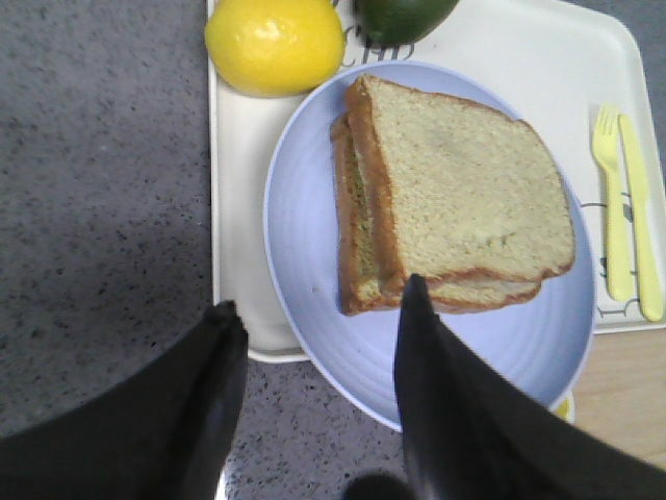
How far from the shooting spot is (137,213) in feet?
0.860

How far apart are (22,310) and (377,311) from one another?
0.182m

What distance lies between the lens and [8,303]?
0.231m

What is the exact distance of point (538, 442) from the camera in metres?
0.068

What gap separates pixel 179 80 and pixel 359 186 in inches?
4.57

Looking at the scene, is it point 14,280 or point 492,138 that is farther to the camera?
point 492,138

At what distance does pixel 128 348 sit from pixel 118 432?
19.6 centimetres

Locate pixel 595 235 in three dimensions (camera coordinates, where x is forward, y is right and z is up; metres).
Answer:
(0.399, 0.203, -0.007)

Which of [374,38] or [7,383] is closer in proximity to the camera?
[7,383]

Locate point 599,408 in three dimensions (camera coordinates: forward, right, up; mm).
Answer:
(350, 181, -124)

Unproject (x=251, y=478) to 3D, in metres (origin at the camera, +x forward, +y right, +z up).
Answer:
(0.259, -0.042, -0.127)

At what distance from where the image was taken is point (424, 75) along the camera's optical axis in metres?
0.322

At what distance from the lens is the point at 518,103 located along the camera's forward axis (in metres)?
0.393

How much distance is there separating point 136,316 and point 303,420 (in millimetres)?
103

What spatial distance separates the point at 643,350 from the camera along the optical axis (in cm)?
37.8

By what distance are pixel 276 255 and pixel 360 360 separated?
2.87 inches

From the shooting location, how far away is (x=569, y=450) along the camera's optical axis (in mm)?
67

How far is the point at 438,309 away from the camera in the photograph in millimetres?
299

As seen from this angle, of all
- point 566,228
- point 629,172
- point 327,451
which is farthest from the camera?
point 629,172

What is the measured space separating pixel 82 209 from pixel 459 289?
0.643 feet

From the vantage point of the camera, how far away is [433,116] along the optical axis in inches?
10.68

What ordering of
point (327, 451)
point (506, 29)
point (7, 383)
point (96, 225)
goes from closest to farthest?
1. point (7, 383)
2. point (96, 225)
3. point (327, 451)
4. point (506, 29)

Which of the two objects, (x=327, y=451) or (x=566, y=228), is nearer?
(x=327, y=451)
